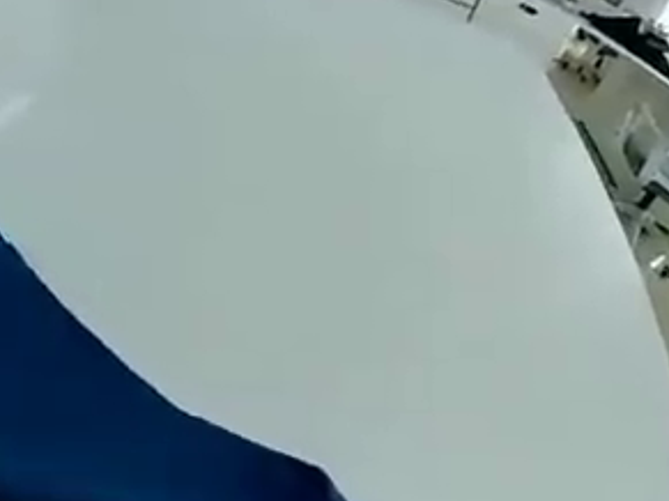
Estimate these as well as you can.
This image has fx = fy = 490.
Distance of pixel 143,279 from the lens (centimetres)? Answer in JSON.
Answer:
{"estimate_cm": 19.1}
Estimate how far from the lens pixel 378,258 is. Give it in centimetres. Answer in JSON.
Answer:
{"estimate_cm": 23.7}
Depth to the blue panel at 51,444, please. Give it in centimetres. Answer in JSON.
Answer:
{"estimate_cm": 12.9}
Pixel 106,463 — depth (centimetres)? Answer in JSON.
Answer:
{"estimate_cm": 13.0}
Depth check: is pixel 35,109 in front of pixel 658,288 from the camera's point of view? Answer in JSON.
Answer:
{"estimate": true}
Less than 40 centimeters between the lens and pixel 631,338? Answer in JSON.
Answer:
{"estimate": true}
